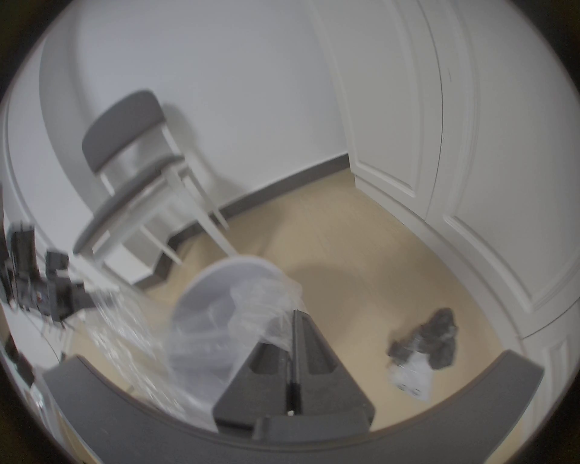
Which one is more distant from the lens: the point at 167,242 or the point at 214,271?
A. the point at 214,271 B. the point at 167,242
B.
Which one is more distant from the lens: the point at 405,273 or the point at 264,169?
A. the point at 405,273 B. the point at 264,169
B.
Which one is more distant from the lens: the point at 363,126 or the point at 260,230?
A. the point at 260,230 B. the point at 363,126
A.
